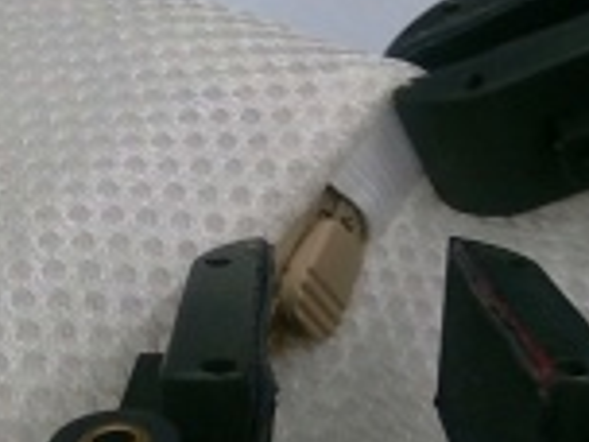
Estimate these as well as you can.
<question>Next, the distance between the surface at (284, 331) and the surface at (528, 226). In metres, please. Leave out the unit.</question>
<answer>0.040</answer>
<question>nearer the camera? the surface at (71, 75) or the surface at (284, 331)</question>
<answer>surface at (284, 331)</answer>
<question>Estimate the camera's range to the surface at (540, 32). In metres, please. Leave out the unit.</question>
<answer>0.119</answer>
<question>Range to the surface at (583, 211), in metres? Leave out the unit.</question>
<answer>0.130</answer>
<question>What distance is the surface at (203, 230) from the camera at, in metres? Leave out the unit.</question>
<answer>0.118</answer>
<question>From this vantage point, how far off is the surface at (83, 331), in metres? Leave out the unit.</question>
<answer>0.108</answer>
